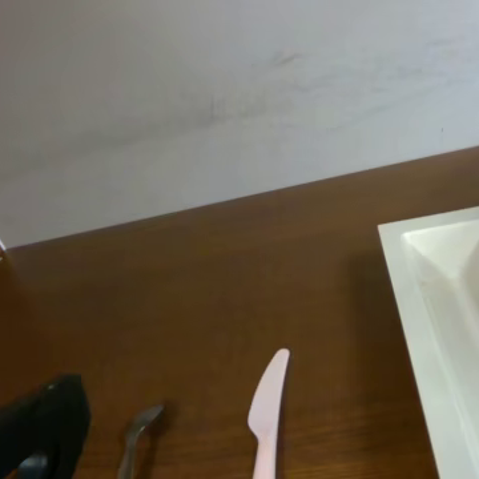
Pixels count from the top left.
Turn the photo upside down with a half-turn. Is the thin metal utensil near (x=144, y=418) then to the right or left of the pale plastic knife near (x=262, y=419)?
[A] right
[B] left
A
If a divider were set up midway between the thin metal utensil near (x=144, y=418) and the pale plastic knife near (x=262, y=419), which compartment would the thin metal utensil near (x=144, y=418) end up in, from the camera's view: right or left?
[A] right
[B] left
B
